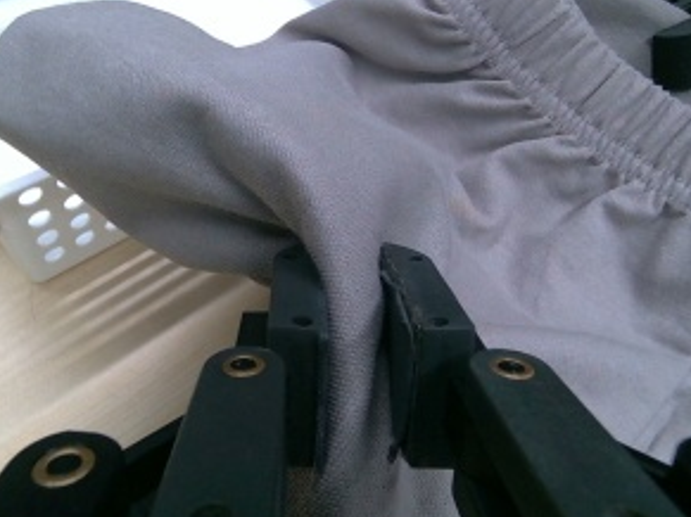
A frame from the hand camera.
Operator: Along the viewing direction, how far away is the elastic waistband at x=623, y=122 in cm? Answer in JSON.
Robot: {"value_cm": 18.5}
Operator: Does the camera see point x=642, y=214 from a shorter distance than point x=165, y=131? Answer in JSON.
Robot: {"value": false}
Operator: Please compute the straight-line distance between point x=295, y=330 and the elastic waistband at x=623, y=122. Use cm. Answer in JSON.
Robot: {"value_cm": 16.0}
Operator: Is point x=124, y=88 in front of point x=392, y=219, as seen from the camera? Answer in JSON.
Robot: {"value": true}
Operator: depth of point x=13, y=328
Use cm. Answer in JSON.
Robot: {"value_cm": 22.1}
Operator: depth from camera for point x=295, y=330
Use cm. Answer in JSON.
Robot: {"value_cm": 7.7}
